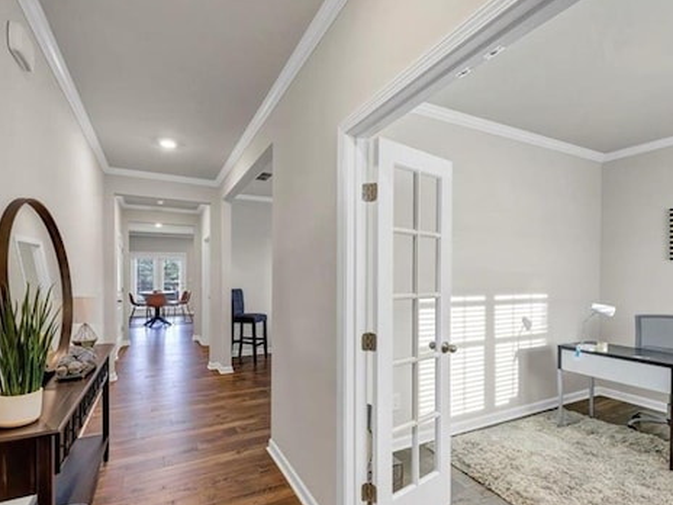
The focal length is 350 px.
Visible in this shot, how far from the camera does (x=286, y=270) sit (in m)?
2.41

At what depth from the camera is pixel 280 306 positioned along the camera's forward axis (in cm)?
251

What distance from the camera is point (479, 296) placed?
3079 millimetres

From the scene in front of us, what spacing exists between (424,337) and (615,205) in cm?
315

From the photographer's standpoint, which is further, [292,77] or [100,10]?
[292,77]

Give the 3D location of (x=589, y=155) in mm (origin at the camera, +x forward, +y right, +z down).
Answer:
(3931, 2648, -998)

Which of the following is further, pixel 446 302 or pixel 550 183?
pixel 550 183

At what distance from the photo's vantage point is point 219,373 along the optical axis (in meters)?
4.55

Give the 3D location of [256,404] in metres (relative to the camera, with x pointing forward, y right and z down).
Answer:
(3.49, -0.87, 1.61)

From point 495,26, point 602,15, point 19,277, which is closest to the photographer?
point 495,26

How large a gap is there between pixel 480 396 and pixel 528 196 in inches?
75.5

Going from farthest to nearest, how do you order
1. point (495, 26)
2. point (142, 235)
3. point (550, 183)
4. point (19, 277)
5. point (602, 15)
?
point (142, 235), point (550, 183), point (602, 15), point (19, 277), point (495, 26)

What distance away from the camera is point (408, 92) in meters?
1.32

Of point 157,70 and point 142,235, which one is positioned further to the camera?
point 142,235

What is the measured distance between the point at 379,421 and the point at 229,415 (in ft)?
7.02

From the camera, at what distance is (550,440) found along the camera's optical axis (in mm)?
2812

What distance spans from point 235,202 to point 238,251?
857mm

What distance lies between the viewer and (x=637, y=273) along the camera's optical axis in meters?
3.75

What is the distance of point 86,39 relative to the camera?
2.01m

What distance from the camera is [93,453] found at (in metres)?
2.06

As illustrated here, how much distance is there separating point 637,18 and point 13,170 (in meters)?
3.22

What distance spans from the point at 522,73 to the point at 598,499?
8.83 ft

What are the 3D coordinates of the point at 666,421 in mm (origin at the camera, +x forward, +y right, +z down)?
(3175, 2882, 1504)
